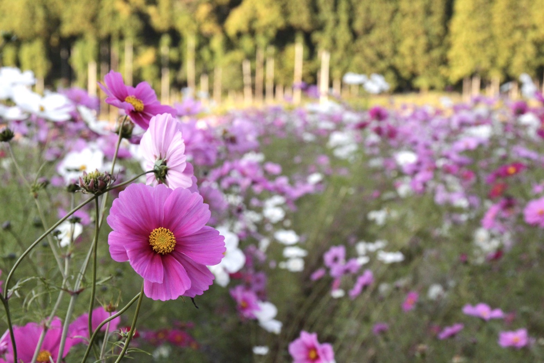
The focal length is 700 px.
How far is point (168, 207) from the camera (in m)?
0.385
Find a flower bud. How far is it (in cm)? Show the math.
Location: (95, 182)
Edges: (79, 185), (115, 178)
Apparent size = √((115 - 79)² + (185 - 178)²) = 37 px
Actual size ≈ 2.0 cm
Distance from the camera = focal length × actual size / apparent size = 700 × 2.0 / 37 = 37.8 cm
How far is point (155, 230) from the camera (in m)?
0.392
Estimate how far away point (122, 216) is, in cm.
37.5
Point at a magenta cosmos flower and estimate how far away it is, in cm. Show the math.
Location: (164, 239)
Edges: (123, 190), (207, 288)
Apparent size = √((207 - 123)² + (288 - 190)²) = 129 px
Actual size ≈ 7.1 cm
Distance from the camera = focal length × actual size / apparent size = 700 × 7.1 / 129 = 38.5 cm
